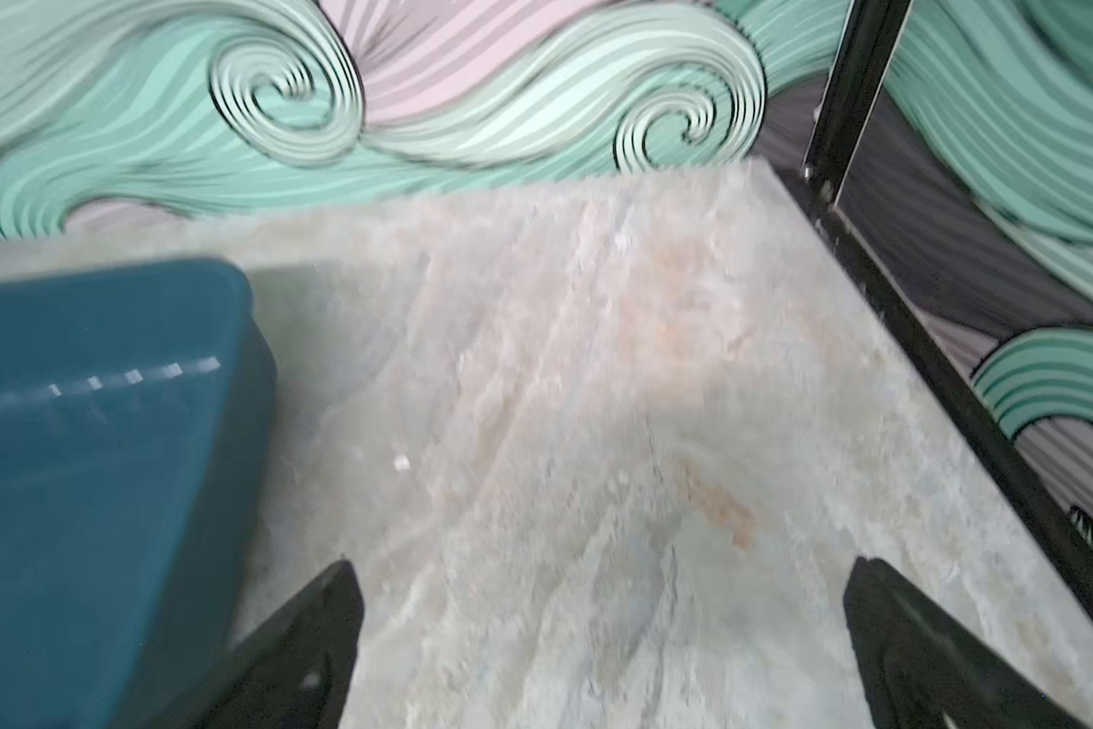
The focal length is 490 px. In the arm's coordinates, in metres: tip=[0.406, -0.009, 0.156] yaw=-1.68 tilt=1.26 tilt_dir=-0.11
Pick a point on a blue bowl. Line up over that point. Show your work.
Blue bowl: pixel (79, 395)
Spot straight below the gripper: (595, 720)
Gap right in the image ≈ -0.308 m
Gap up in the image ≈ 0.145 m
Image right, in the arm's axes = (cos(yaw), sin(yaw)) = (cos(-1.68), sin(-1.68)) = (-0.109, -0.994)
Image up, in the arm's axes = (-sin(yaw), cos(yaw)) = (0.994, -0.109)
Move = gap right × image right + gap up × image up = -0.308 × (-0.109, -0.994) + 0.145 × (0.994, -0.109) = (0.178, 0.290) m
New position = tip + move = (0.406, -0.009) + (0.178, 0.290) = (0.584, 0.281) m
Length of the move = √(0.178² + 0.290²) = 0.340 m
Lined up before the move (within 0.02 m)? 0.340 ≥ 0.02, so no
